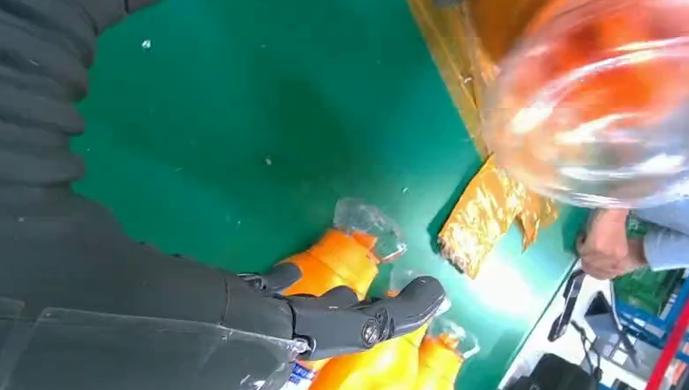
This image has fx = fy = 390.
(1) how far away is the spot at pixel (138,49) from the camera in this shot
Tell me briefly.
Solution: Its depth is about 0.188m.
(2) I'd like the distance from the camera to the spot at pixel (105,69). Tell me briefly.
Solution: Somewhere near 0.183m.
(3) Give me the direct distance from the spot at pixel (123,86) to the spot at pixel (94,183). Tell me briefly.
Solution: They're about 0.051m apart.
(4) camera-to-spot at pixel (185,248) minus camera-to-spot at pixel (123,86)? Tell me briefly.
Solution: Approximately 0.047m.
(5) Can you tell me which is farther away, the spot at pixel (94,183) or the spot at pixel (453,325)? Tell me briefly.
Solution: The spot at pixel (453,325) is farther.
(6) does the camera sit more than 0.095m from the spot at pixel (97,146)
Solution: Yes
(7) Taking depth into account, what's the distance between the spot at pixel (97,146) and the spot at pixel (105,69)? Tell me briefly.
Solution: It comes to 0.038m.
